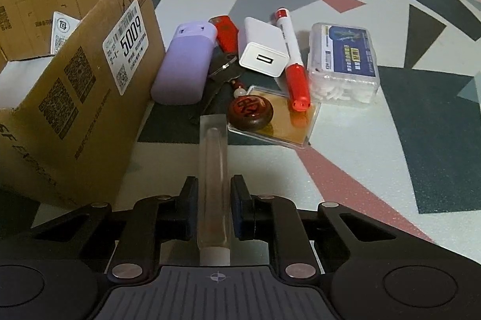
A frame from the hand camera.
For the table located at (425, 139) versus the lilac case, the deeper object is the lilac case.
The real-world width of the round red-and-brown charm is close to 3.1 cm.
Of the white charger and the open cardboard box, the camera is closer to the open cardboard box.
